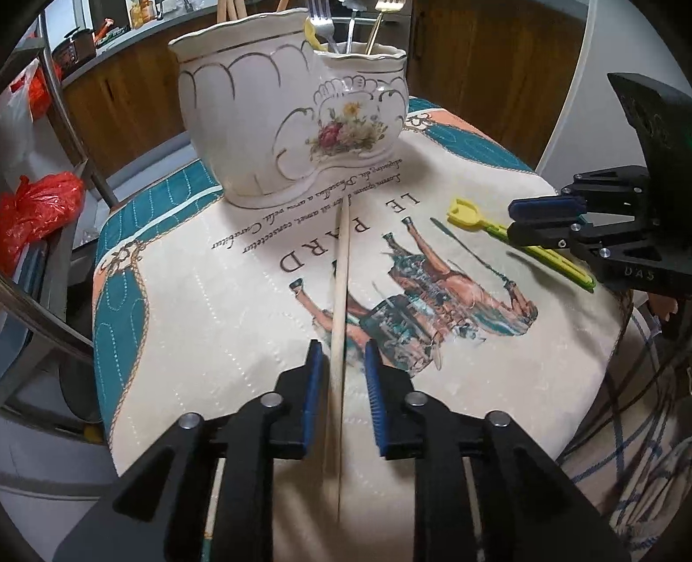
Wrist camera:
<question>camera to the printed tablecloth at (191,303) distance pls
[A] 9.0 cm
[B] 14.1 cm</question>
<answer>[B]</answer>
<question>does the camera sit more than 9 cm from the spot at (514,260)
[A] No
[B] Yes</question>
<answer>[B]</answer>
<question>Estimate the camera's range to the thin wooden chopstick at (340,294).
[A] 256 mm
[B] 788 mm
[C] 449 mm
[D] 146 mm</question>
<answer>[D]</answer>
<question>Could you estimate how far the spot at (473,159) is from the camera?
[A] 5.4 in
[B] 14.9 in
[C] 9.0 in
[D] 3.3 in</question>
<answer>[C]</answer>
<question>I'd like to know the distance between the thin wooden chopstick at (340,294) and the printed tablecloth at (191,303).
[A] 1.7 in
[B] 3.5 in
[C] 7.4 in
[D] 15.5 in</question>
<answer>[B]</answer>
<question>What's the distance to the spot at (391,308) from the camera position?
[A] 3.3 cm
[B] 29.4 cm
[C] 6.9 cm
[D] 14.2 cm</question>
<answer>[D]</answer>
